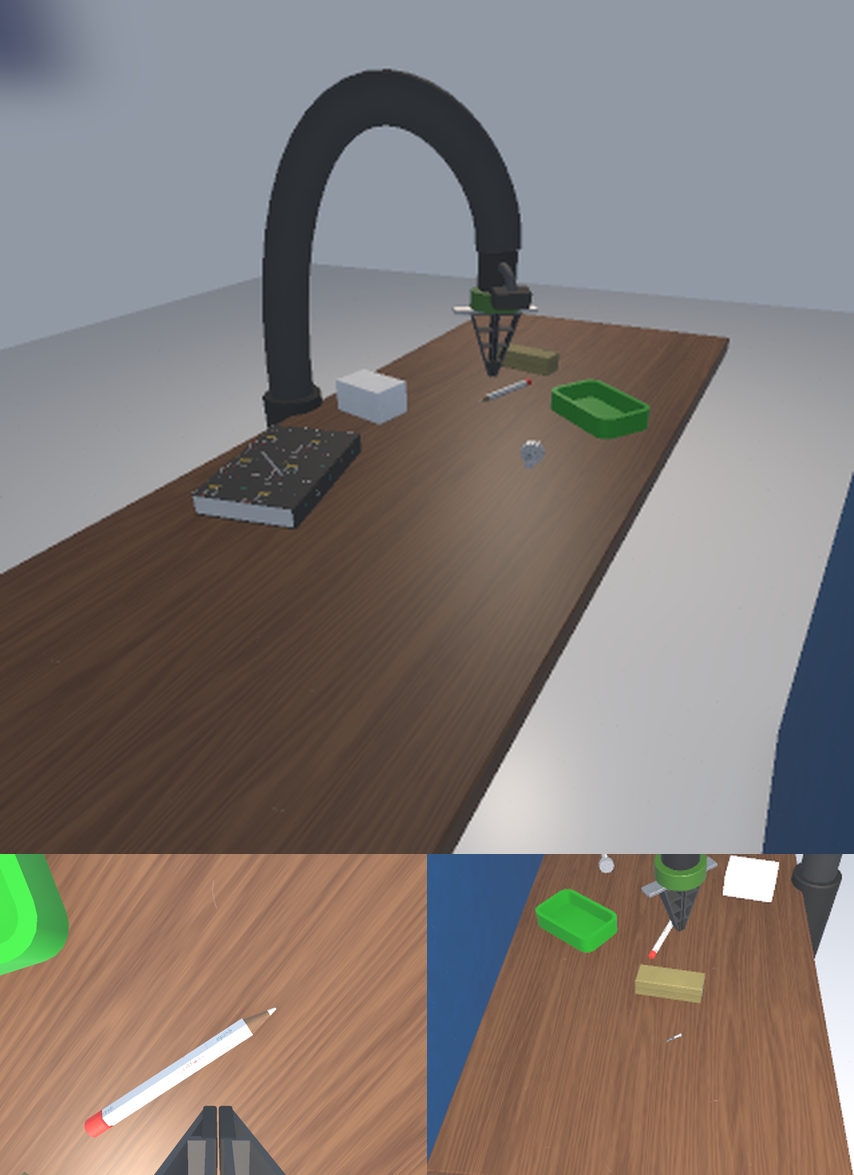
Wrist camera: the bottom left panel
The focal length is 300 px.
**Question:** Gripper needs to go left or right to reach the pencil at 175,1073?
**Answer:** left

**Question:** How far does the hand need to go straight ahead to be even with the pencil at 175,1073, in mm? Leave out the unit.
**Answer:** 17

